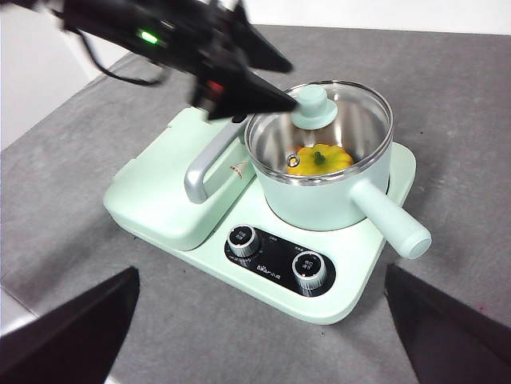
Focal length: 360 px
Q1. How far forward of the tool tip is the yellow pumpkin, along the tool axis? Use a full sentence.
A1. Only counting the approach direction, the yellow pumpkin is forward of the fingertip plane by 28.0 centimeters.

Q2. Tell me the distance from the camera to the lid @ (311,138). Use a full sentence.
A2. The estimated depth of the lid @ (311,138) from the camera is 42.2 centimeters.

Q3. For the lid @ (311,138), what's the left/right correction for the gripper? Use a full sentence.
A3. Compared with the fingertips, the lid @ (311,138) sits off to the side by 5.8 centimeters right.

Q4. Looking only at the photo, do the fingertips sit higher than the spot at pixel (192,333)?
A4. Yes.

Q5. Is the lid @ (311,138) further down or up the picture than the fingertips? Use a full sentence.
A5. In the picture, the lid @ (311,138) appears further up.

